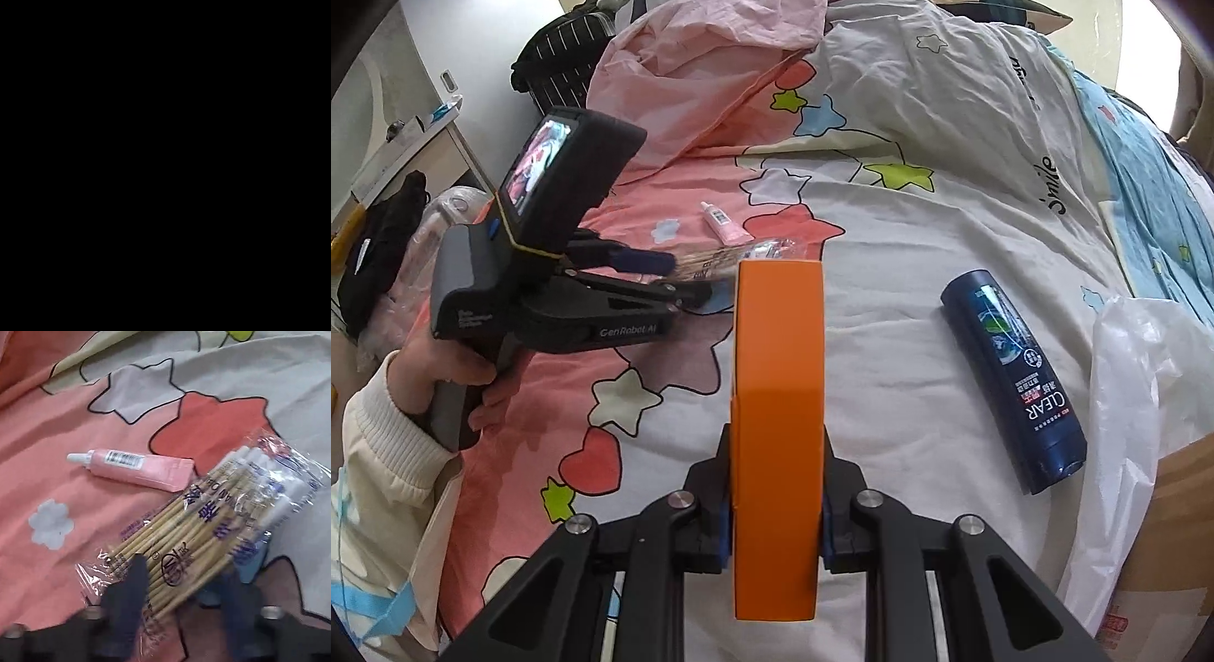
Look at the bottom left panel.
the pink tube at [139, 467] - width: 1.8 cm
